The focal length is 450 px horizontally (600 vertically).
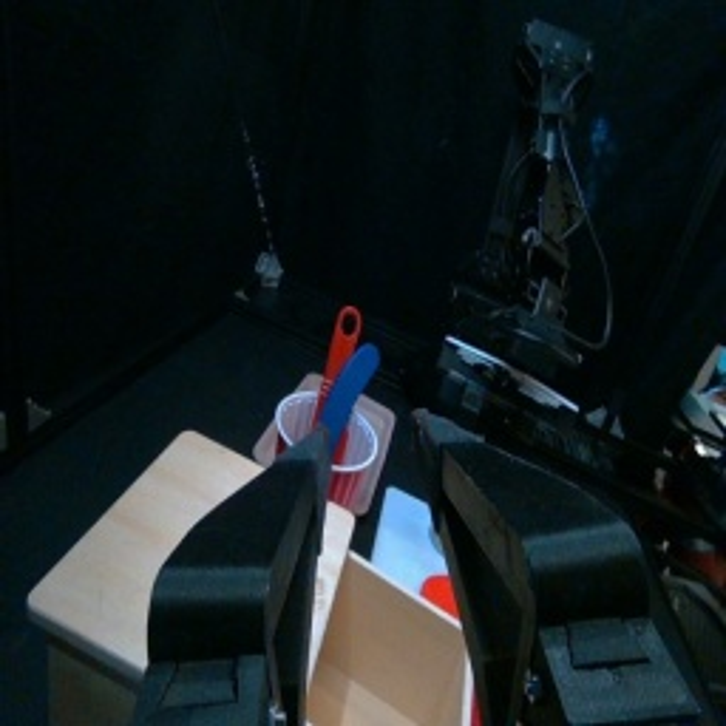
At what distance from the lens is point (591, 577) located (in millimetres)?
61

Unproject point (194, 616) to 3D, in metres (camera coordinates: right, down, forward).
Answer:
(-0.023, 0.026, 0.061)

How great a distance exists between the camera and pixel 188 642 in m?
0.061

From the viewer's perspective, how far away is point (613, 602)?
6.2cm

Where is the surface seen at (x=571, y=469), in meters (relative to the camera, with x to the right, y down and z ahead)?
(0.361, 0.136, 0.763)

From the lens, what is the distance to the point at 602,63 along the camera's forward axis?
83.4cm

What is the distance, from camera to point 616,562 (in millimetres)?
61

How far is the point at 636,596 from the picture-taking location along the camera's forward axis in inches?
2.42

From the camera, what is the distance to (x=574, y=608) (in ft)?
0.203

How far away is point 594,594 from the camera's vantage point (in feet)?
0.202

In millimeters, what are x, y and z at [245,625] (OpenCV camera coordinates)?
(-16, 27, 61)

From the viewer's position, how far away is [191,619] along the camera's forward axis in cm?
6.1
